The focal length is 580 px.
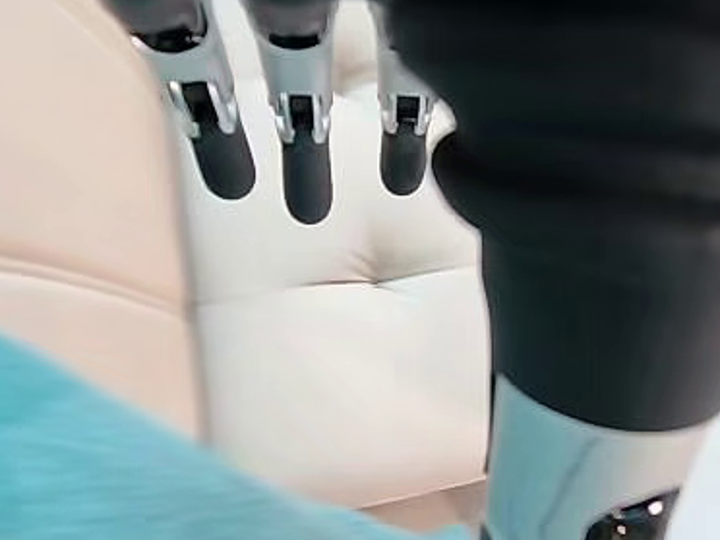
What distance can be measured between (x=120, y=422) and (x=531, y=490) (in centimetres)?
5.4

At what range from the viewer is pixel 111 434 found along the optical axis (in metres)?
0.076

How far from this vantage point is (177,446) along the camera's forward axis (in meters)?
0.138

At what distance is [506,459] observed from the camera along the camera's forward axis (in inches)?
2.68

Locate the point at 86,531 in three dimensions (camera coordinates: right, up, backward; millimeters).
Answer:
(-31, -30, -67)

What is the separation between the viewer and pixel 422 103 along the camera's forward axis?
0.167m

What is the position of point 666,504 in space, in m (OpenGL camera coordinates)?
(0.036, -0.027, -0.063)

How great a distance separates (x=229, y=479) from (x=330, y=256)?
48.1 centimetres

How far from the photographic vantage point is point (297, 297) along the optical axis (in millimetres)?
563

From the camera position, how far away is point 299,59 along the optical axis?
0.148 meters

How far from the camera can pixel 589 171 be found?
0.162 feet

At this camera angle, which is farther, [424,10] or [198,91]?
[198,91]

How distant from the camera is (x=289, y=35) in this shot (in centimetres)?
13.8

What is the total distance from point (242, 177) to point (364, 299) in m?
0.373

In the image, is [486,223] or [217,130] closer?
[486,223]

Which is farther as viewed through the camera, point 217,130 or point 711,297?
point 217,130

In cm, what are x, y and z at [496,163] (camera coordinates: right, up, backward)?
(1.3, 1.0, -5.4)

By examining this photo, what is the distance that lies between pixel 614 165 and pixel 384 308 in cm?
51.9

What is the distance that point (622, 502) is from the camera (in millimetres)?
60

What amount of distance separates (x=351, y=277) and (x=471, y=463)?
0.211m
